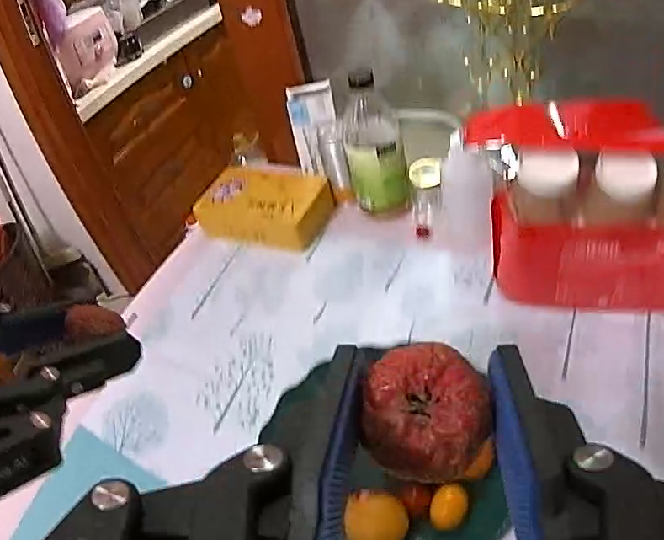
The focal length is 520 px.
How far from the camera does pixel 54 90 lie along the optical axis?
1090 millimetres

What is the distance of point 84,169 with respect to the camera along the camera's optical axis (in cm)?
123.6

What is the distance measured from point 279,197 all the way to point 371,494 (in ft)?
1.36

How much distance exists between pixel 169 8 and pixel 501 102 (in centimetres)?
133.2

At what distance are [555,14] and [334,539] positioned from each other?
570mm

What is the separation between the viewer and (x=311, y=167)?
73.4cm

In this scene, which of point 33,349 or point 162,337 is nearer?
point 33,349

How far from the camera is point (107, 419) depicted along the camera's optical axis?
1.818 ft

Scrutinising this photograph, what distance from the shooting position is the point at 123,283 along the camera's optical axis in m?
1.52

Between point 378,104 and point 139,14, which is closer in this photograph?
point 378,104

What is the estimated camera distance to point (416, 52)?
2.004ft

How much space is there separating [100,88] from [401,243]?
1.11m

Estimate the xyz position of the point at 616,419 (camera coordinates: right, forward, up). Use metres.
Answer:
(0.255, 0.409, -0.145)

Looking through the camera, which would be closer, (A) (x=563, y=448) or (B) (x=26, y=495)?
(A) (x=563, y=448)

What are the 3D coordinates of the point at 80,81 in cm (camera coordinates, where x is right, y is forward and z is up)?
(-74.0, 127.6, 50.7)

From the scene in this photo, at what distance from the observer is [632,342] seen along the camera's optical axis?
45.8 centimetres

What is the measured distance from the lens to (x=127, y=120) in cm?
139.8
